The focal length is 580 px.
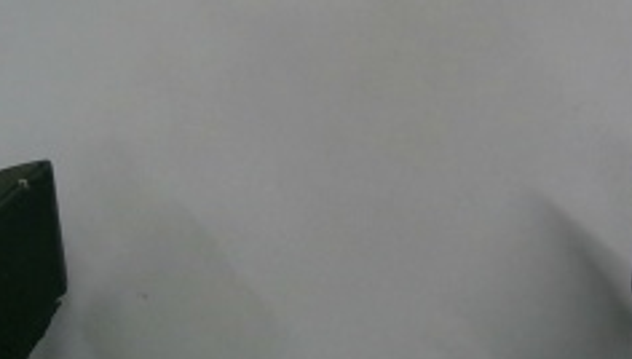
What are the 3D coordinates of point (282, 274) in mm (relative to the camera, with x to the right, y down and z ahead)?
(-6, 17, 104)

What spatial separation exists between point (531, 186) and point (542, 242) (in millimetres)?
11

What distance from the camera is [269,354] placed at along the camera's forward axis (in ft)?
0.325

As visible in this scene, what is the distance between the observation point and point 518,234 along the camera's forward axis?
10.8 cm

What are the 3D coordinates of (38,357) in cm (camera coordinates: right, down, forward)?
(-4.7, 3.0, 9.8)

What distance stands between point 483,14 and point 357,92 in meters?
0.035

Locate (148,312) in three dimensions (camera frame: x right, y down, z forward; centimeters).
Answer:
(-2.9, 2.3, 10.1)

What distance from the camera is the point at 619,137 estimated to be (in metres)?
0.116

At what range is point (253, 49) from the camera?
4.81 inches

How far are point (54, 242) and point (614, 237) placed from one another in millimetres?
95

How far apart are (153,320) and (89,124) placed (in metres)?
0.042

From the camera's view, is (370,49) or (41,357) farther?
(370,49)

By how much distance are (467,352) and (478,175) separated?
1.28 inches

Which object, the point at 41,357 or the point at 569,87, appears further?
the point at 569,87

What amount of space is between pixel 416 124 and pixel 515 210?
2.5 cm

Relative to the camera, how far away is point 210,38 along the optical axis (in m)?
0.123

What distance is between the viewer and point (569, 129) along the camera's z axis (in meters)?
0.116

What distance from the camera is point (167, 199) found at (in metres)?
0.109

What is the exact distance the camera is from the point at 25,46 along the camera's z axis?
4.78 inches

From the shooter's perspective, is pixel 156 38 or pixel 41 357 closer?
pixel 41 357

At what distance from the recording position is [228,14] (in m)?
0.126
